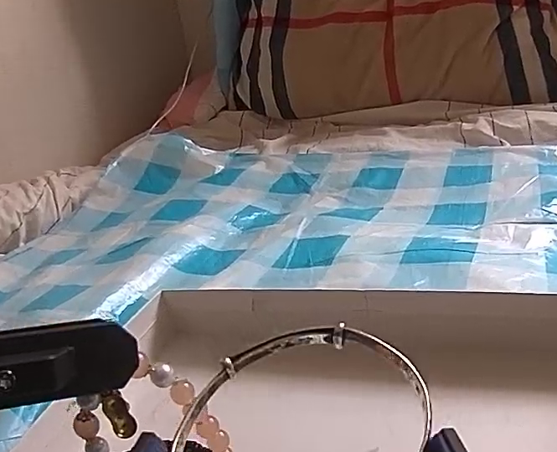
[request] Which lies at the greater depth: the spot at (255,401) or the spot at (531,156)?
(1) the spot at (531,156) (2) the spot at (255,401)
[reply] 1
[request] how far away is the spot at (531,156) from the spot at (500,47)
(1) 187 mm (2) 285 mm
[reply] 2
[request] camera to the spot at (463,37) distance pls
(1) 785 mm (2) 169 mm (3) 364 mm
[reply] 1
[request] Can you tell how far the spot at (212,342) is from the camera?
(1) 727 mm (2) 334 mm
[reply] 2
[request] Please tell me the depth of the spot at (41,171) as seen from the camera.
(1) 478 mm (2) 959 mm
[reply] 2
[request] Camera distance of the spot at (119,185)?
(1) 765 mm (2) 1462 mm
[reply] 1
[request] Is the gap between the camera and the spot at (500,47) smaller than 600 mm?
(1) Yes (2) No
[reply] 2
